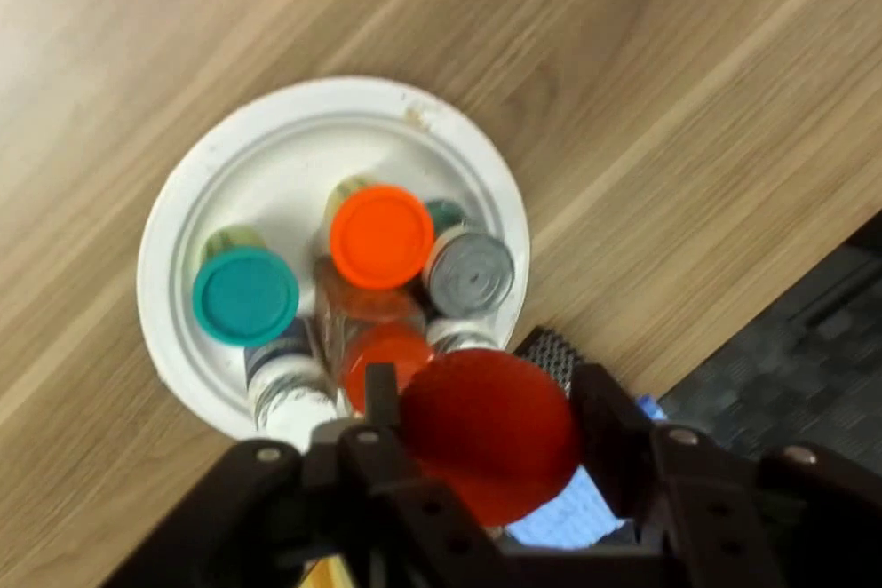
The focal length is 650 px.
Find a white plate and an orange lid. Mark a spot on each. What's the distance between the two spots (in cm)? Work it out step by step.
White plate: at (331, 129), depth ≈ 33.3 cm
Orange lid: at (383, 235), depth ≈ 31.0 cm
Offset across the image ≈ 6.3 cm
Depth offset = 33.3 - 31.0 = 2.3 cm
Total distance = √(offset across the image² + depth offset²) = √(6.3² + 2.3²) = 6.7 cm
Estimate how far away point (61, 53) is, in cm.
30.2
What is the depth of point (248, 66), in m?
0.321
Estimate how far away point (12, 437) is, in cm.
37.6
